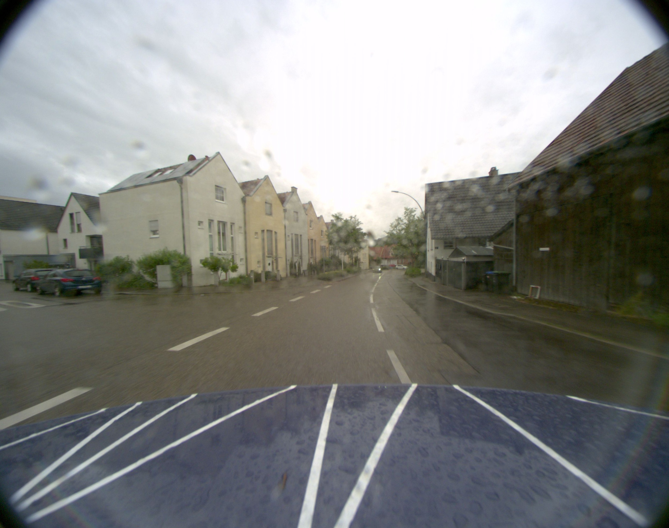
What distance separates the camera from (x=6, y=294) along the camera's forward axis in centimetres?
1443

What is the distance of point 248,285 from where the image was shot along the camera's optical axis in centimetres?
1690

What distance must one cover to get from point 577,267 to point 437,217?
1314 centimetres

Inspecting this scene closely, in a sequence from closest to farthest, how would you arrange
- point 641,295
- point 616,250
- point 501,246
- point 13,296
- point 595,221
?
1. point 641,295
2. point 616,250
3. point 595,221
4. point 501,246
5. point 13,296

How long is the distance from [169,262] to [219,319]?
9951 mm

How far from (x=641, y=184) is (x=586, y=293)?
11.0 ft

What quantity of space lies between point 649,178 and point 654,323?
3550 mm

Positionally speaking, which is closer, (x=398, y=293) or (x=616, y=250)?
(x=616, y=250)

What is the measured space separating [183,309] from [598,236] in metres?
14.4

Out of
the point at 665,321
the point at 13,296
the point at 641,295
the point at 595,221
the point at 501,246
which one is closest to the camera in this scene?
the point at 665,321

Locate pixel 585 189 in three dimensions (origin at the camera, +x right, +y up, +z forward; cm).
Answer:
(798, 247, 750)

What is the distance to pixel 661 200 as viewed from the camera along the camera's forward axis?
18.4 feet

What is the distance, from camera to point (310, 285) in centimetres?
1737

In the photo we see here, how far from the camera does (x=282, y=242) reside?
990 inches

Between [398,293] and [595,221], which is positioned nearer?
[595,221]

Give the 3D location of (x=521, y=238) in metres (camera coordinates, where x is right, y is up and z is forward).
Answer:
(8.35, 1.26, 10.57)

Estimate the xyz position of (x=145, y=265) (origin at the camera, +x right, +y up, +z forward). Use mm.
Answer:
(-11954, 88, 14766)

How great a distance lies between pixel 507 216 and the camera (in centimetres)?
1837

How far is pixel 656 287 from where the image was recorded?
5.71 m

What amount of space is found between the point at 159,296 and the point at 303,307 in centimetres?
857

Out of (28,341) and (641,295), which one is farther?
(641,295)

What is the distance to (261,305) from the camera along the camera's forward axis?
33.0 ft

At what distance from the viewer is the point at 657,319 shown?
571cm
